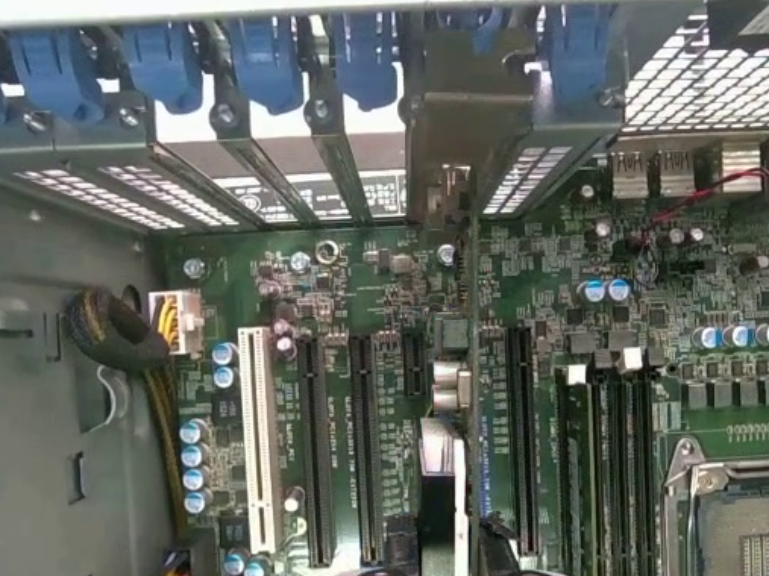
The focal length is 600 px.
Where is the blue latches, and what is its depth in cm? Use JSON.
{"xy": [261, 55], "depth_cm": 11.3}
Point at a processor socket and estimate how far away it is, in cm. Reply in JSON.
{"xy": [762, 546], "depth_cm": 24.2}
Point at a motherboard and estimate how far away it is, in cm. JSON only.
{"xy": [663, 281], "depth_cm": 23.9}
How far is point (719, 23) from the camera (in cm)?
10.7
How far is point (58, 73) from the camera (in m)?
0.113
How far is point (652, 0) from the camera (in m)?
0.090
